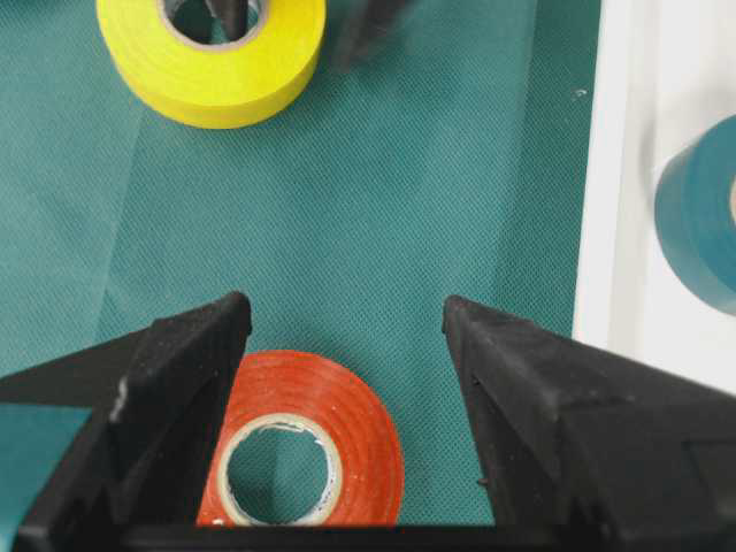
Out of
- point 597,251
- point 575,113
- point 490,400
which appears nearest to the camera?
point 490,400

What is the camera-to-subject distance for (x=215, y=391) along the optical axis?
5.35 inches

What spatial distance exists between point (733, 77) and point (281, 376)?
20.6 cm

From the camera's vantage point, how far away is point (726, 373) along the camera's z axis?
261mm

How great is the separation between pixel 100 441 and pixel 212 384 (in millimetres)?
51

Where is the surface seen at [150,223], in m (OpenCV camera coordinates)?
(-0.071, -0.021, 0.250)

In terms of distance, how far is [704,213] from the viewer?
9.85 inches

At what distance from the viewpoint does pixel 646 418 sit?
0.284ft

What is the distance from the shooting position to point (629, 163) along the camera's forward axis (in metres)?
0.272

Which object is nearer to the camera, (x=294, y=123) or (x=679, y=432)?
(x=679, y=432)

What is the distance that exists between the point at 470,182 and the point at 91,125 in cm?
13.3

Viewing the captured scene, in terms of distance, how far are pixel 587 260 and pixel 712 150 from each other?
0.072 m

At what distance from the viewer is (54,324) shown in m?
0.239

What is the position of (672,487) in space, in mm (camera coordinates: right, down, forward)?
(33, 21, 79)

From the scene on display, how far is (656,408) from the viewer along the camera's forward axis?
8.9cm

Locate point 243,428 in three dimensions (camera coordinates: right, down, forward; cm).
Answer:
(-3.6, 4.3, 22.7)

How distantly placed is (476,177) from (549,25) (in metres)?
0.068

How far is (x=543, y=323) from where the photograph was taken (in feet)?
0.853

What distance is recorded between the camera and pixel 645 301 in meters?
0.262

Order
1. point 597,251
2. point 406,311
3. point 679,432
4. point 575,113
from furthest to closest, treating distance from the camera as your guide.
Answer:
point 575,113 → point 406,311 → point 597,251 → point 679,432

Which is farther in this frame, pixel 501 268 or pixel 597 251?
pixel 501 268

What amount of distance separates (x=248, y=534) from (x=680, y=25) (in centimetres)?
27.8
